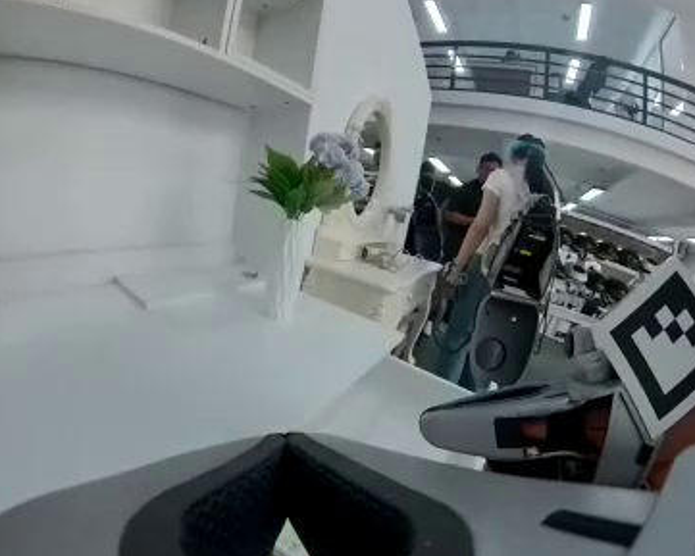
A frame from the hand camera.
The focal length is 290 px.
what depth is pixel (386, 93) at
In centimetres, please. 156.2 cm
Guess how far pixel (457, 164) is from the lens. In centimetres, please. 427.1 cm
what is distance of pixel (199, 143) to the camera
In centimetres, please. 68.4 cm
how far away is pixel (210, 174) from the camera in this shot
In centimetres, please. 74.6 cm
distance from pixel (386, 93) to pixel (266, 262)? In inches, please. 52.4 in
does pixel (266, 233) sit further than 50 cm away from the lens Yes
